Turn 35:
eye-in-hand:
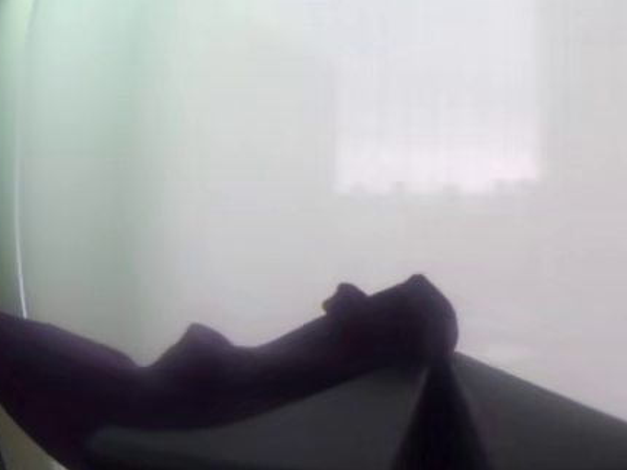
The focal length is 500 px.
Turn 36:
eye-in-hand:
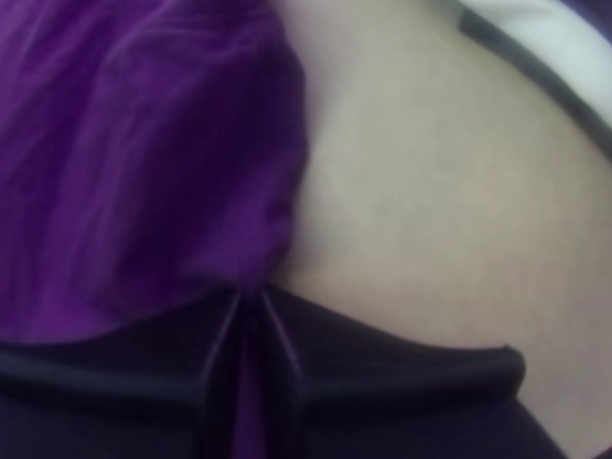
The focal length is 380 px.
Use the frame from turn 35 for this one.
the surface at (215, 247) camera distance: 82.0 centimetres.
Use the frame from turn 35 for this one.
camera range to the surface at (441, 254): 63.6 centimetres.
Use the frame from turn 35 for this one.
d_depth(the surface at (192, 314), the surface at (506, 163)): 27.0 centimetres.
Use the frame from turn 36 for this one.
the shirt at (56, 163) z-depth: 13.6 centimetres.
